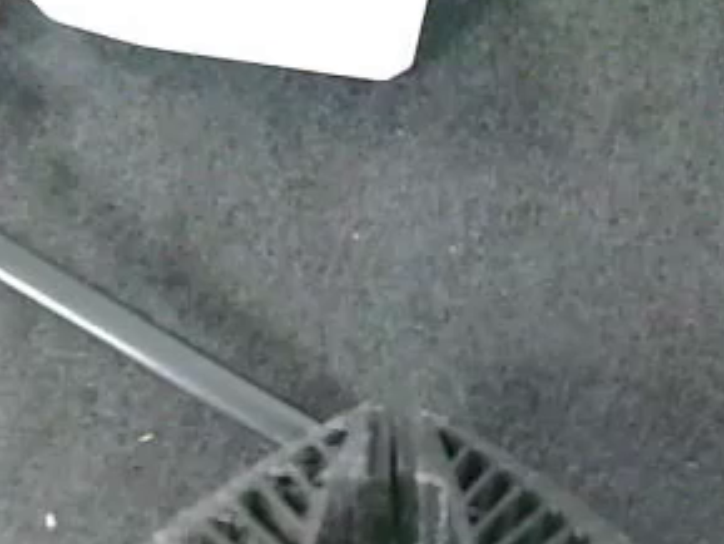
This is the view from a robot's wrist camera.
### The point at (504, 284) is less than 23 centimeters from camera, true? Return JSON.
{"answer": true}

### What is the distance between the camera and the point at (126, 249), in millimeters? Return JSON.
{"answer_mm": 145}

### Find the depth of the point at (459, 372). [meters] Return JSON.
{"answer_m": 0.137}

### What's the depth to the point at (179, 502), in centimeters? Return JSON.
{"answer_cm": 14.1}

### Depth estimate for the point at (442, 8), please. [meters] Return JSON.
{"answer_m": 0.140}

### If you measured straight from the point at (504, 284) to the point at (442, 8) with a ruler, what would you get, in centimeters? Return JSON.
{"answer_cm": 3.5}

